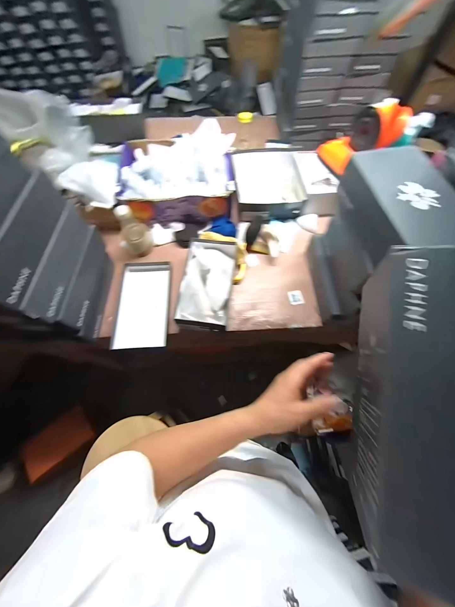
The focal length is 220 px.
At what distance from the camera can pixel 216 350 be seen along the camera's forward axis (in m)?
0.976

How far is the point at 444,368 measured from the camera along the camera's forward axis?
7.88 inches

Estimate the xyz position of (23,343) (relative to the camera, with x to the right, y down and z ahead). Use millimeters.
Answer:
(-847, 165, 932)

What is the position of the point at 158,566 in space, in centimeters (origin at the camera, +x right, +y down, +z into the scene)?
(-5.1, 19.3, 16.5)

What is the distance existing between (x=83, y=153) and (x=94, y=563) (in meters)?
1.122

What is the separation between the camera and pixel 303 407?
0.319m

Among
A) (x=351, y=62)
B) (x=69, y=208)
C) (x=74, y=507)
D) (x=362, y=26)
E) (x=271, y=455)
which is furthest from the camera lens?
(x=351, y=62)

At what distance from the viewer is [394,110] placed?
0.642m

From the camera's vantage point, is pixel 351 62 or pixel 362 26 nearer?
pixel 362 26

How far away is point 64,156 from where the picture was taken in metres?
0.805

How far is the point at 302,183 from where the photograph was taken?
83.9cm

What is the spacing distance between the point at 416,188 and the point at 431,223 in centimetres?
8.9

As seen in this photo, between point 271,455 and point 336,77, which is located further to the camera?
point 336,77

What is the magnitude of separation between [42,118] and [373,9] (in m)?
1.112

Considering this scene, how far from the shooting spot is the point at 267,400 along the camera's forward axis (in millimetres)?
337

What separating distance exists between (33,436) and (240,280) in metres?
1.214

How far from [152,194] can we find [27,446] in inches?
49.25

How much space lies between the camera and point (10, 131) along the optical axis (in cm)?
70.6

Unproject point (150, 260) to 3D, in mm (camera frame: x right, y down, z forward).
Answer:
(-285, -157, 827)

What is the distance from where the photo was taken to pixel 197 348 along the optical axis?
3.131ft

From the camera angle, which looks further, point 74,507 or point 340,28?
point 340,28

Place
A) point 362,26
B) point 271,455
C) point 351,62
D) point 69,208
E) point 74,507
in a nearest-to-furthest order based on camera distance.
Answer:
point 74,507
point 271,455
point 69,208
point 362,26
point 351,62

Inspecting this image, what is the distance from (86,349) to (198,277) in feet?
2.889
